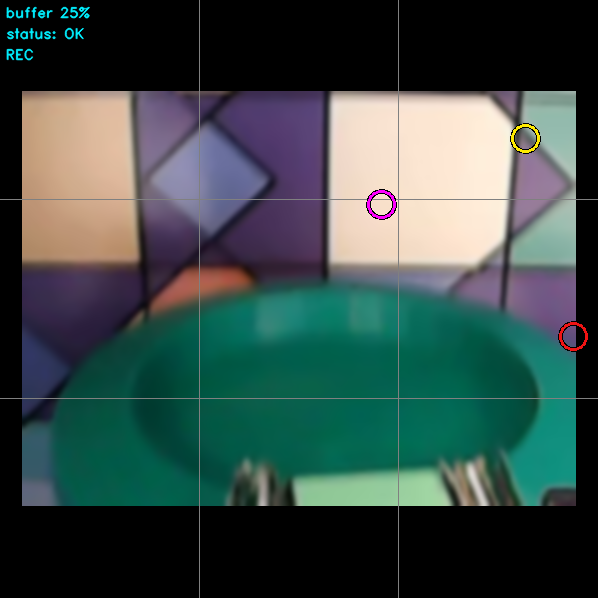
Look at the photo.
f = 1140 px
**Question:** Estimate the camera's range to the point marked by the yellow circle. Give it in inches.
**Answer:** 12.9 inches.

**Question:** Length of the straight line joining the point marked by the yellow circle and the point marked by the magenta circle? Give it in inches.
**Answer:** 1.8 inches.

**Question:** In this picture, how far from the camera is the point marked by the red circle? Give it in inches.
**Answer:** 14.1 inches.

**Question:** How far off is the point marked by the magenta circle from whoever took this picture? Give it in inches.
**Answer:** 13.2 inches.

